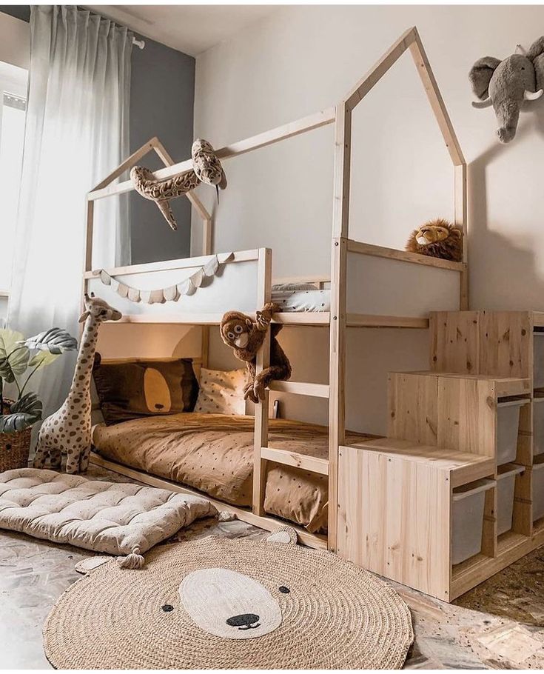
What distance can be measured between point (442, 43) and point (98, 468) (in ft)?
8.53

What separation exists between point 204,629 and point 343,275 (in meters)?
1.11

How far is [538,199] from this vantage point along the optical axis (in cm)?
226

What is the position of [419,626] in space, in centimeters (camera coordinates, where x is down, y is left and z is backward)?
(73, -37, -143)

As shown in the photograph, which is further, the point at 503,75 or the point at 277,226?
the point at 277,226

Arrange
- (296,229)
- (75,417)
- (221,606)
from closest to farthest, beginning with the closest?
(221,606)
(75,417)
(296,229)

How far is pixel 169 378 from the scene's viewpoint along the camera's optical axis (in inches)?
127

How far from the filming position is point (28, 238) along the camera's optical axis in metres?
3.02

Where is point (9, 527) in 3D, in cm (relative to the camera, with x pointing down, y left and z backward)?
(66, 91, -196)

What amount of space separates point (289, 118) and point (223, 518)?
2.25m

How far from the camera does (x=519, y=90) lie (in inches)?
86.6

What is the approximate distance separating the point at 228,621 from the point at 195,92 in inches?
136

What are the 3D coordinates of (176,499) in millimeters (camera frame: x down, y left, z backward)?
(612, 360, -2137)

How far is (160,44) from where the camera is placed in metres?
3.69

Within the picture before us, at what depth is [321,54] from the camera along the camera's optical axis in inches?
121

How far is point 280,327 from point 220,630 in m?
1.10

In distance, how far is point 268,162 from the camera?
3359 millimetres

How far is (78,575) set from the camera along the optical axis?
168 cm

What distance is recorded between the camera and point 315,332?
2.99 meters

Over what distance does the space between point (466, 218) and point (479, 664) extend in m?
1.77

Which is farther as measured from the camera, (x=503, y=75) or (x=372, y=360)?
(x=372, y=360)

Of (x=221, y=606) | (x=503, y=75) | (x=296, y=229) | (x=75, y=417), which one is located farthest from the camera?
(x=296, y=229)

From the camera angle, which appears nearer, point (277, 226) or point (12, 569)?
point (12, 569)
